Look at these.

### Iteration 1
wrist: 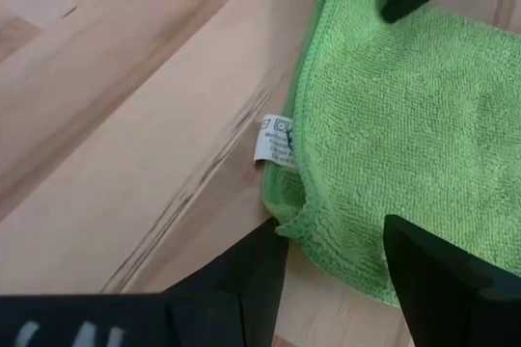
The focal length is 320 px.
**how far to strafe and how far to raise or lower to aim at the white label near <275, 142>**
Move 2.2 cm to the left and 2.6 cm up.

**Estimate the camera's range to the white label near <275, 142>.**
It's 11.8 cm away.


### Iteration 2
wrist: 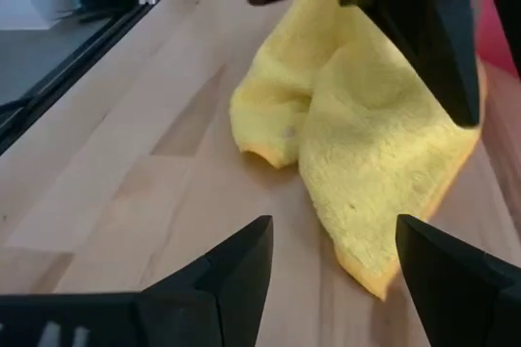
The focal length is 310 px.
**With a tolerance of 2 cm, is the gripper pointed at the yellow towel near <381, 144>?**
no

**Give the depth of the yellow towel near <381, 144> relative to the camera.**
17.4 cm or so.


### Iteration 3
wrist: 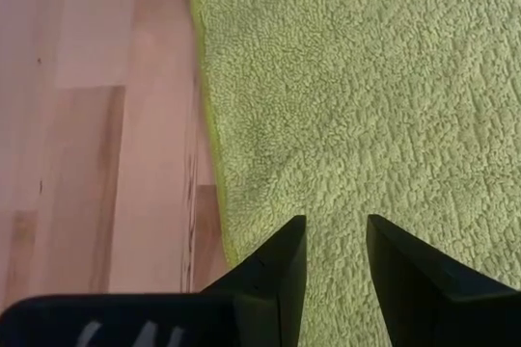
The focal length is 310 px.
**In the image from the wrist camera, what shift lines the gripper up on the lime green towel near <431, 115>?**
Adjust 5.0 cm to the right and 2.9 cm up.

